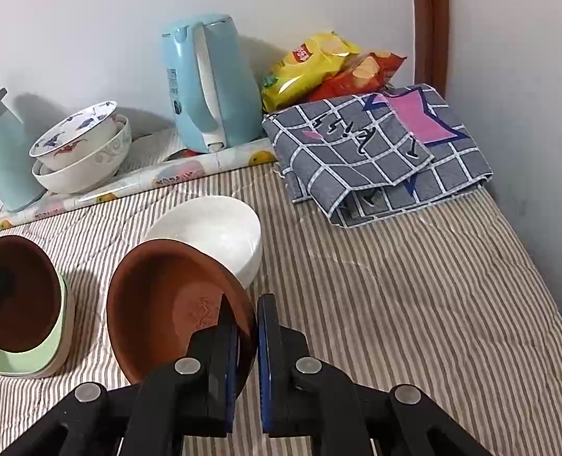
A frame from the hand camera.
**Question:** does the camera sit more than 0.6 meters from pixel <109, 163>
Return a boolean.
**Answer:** False

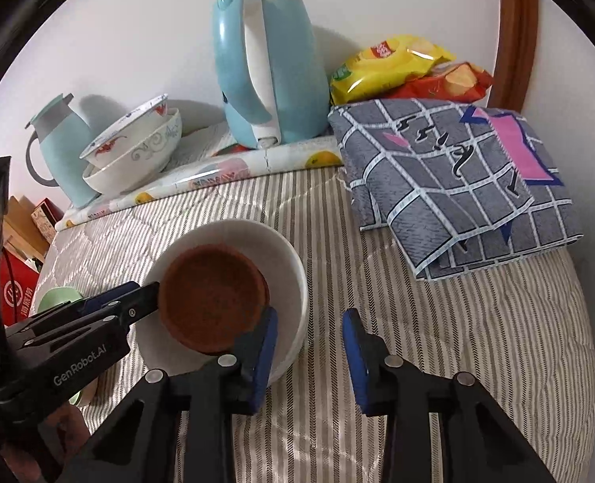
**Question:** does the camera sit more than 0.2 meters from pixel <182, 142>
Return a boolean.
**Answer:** True

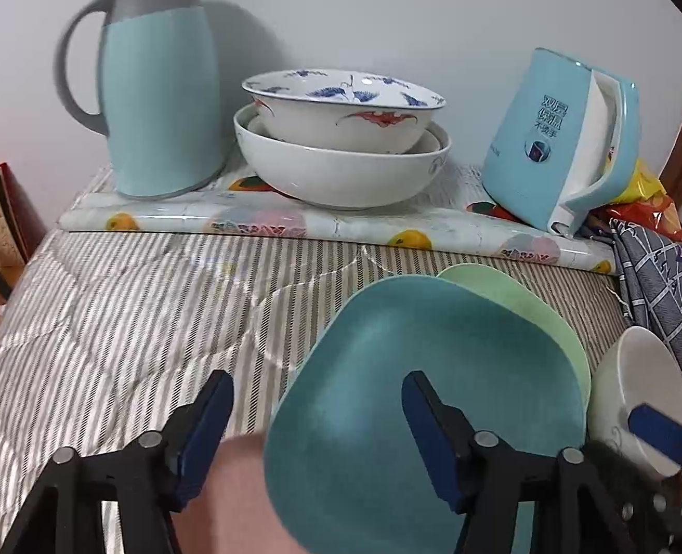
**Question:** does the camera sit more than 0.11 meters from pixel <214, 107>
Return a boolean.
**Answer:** True

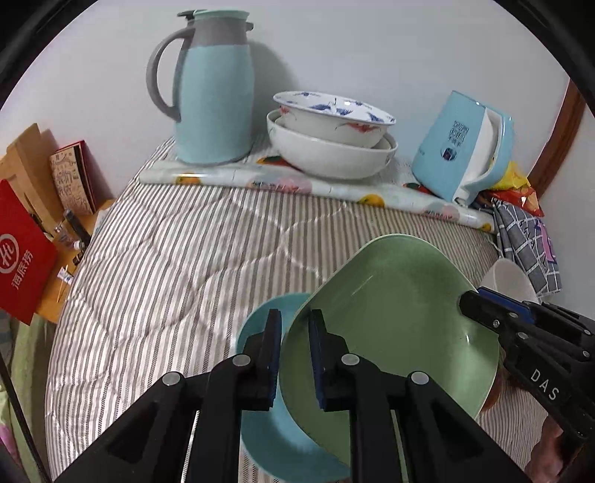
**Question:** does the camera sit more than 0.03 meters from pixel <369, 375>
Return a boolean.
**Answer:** True

